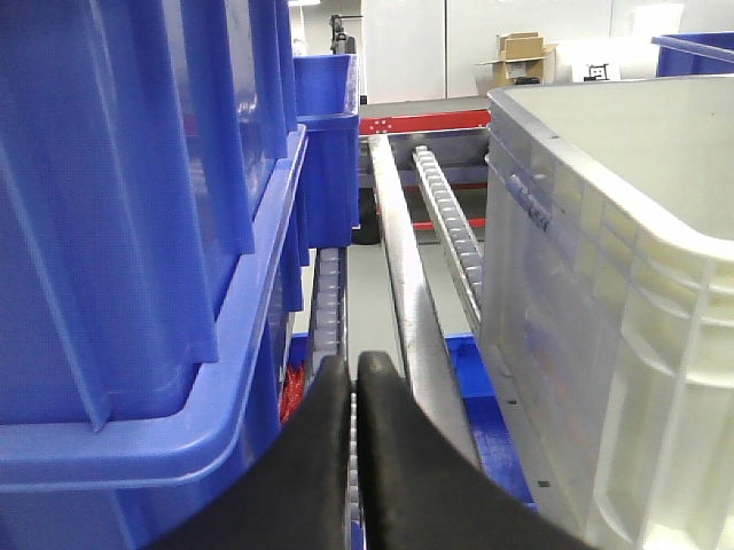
The forward offset of the stacked blue bins at x=127, y=288 from the gripper's fingertips along the approach axis is 0.07 meters.
To be in line with the stacked blue bins at x=127, y=288, the fingertips should slide 0.07 meters to the left.
